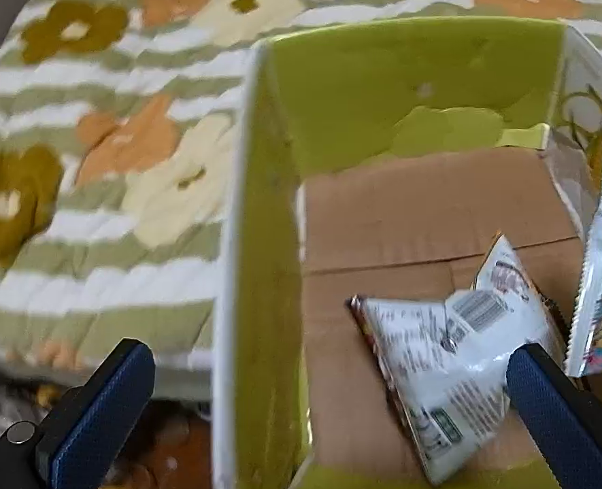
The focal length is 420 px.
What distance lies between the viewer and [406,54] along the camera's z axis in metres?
0.295

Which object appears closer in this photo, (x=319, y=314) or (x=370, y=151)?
(x=319, y=314)

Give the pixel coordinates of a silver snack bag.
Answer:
(449, 354)

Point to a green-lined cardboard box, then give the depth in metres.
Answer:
[265,232], 0.245 metres

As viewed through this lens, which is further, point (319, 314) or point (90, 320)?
point (90, 320)

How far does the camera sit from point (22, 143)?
0.730 meters

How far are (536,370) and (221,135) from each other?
2.258ft

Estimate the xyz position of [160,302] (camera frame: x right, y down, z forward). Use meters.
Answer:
(-0.196, 0.080, 0.555)

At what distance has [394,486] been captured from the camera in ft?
0.718

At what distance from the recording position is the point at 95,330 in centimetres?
55.8

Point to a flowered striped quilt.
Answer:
[95,150]

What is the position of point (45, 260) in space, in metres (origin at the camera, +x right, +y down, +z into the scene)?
(-0.452, 0.031, 0.644)

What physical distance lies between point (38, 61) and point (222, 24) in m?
0.479

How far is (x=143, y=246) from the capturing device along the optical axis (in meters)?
0.618

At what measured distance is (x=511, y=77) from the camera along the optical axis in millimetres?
300

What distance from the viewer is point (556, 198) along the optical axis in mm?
312

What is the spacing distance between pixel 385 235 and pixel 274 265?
11.3cm

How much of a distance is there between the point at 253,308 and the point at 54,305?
549mm

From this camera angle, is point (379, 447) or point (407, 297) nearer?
point (379, 447)

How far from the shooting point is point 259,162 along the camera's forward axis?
0.826ft
